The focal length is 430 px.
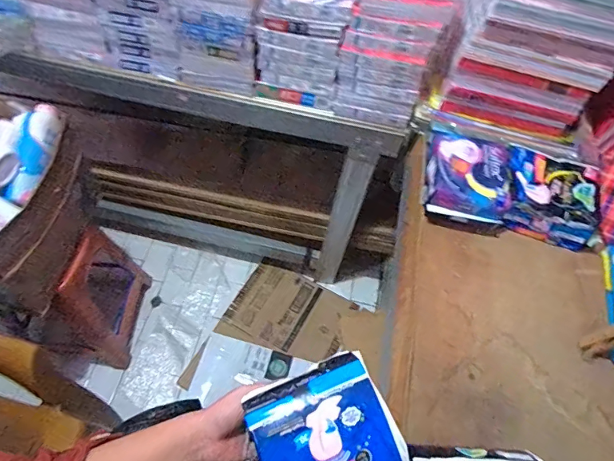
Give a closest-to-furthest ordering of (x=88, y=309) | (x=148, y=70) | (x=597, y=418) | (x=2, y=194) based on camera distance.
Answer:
(x=597, y=418) < (x=2, y=194) < (x=148, y=70) < (x=88, y=309)

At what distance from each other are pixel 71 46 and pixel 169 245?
79.5cm

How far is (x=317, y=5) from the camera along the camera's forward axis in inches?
30.58

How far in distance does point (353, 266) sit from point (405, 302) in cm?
85.6

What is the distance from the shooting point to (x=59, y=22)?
0.895 metres

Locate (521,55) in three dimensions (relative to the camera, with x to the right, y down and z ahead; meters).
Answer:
(0.377, -0.308, 0.792)

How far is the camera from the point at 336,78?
88.6cm

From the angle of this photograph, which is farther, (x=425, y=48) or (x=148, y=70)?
(x=148, y=70)

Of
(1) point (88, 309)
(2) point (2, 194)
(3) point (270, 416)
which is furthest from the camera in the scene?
(1) point (88, 309)

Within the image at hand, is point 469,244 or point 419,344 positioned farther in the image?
point 469,244

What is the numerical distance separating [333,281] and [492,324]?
0.879 m

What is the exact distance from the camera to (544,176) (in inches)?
32.73

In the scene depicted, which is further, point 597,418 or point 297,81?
point 297,81

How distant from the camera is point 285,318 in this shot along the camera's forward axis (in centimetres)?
149.6

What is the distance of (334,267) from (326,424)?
106.6cm

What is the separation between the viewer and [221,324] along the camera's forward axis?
146.8 cm

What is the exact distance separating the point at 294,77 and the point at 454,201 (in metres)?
0.412

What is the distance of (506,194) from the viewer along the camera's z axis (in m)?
0.796

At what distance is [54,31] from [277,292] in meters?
1.000

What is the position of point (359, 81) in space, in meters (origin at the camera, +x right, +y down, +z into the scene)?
(0.104, -0.296, 0.878)

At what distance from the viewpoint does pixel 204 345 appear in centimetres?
142.7

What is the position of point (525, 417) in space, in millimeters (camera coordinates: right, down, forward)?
(330, 285, 663)

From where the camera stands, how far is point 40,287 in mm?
962
